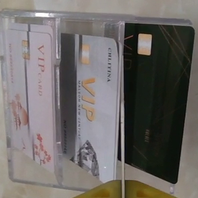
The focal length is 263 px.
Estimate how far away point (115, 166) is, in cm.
14.9
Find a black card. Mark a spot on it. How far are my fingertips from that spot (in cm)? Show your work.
Where the fingertips would meet: at (124, 194), depth ≈ 9.3 cm
Black card: at (156, 106), depth ≈ 14.3 cm
Ahead = object depth − fingertip depth = 14.3 − 9.3 = 5.0 cm
Right of the fingertips ≈ 1.8 cm
Down from the fingertips ≈ -2.9 cm
Total distance = √(ahead² + right² + down²) = √(5.0² + 1.8² + (-2.9)²) = 6.1 cm
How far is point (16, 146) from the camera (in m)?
0.21
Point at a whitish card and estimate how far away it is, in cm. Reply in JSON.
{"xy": [33, 99], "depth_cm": 16.6}
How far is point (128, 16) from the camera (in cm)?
18.3
